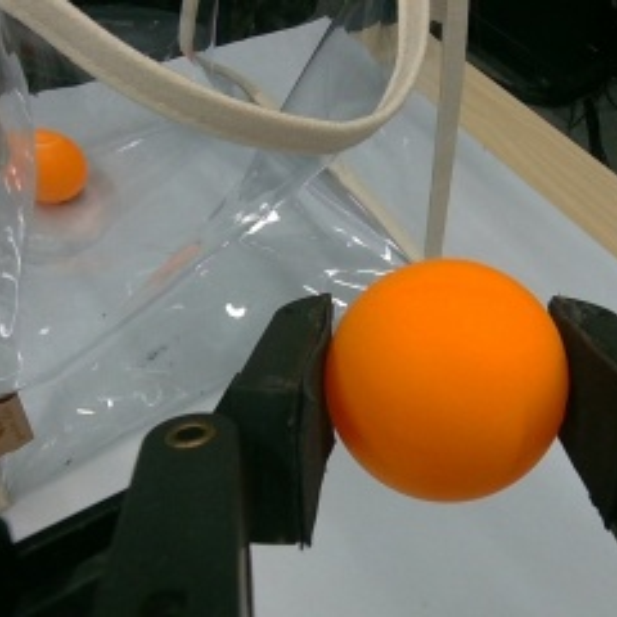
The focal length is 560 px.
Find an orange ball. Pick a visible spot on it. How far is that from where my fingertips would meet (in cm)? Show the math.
Where the fingertips would meet: pixel (439, 340), depth ≈ 11.2 cm
Orange ball: pixel (60, 160), depth ≈ 31.0 cm
Ahead = object depth - fingertip depth = 31.0 - 11.2 = 19.8 cm
Right of the fingertips ≈ -19.6 cm
Down from the fingertips ≈ -8.9 cm
Distance = sqrt(ahead^2 + right^2 + down^2) = sqrt(19.8^2 + (-19.6)^2 + (-8.9)^2) = 29.2 cm
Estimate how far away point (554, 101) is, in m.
1.555
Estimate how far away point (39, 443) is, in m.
0.251
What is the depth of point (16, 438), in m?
0.223
